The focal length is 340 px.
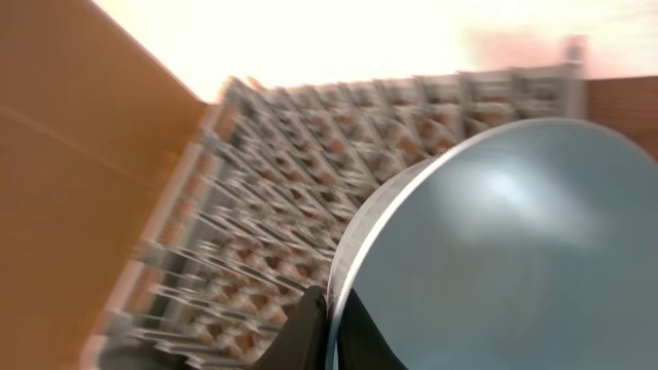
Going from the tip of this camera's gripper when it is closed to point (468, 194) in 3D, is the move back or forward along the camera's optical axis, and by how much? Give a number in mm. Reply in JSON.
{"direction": "forward", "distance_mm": 37}

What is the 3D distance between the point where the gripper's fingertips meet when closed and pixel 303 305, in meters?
0.018

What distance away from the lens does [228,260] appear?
0.493 m

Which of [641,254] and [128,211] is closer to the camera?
[641,254]

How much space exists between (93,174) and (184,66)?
0.828 ft

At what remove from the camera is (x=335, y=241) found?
43.2 cm

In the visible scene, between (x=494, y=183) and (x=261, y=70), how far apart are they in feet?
1.678

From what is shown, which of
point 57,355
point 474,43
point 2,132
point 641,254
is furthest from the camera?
point 57,355

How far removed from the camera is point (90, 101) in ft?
1.826

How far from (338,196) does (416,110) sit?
0.163m

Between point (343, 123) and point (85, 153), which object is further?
point (85, 153)

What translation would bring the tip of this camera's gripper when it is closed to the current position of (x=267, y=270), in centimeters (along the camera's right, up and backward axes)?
(-8.6, -8.2, -35.8)

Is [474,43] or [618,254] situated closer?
[618,254]

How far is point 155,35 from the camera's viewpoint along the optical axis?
57.2 centimetres

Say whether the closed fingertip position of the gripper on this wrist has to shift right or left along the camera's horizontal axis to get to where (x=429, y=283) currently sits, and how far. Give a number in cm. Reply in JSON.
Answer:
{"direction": "right", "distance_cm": 4.1}

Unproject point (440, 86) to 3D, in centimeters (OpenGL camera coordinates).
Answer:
(14.9, 13.5, -45.7)

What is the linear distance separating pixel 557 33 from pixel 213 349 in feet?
1.817

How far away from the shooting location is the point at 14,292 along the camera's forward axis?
0.499 meters

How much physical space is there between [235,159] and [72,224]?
0.296 metres

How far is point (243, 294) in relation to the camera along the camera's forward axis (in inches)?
17.94

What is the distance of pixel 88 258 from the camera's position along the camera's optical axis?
58.2cm

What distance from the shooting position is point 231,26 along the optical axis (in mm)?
496

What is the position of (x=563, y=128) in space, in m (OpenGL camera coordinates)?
(0.079, 0.019, -0.112)

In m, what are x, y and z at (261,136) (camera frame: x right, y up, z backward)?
(-0.121, 0.085, -0.576)

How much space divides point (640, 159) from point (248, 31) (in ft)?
1.638

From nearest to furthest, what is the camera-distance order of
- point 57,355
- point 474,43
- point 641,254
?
point 641,254 → point 474,43 → point 57,355

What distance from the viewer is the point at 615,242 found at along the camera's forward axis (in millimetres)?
128
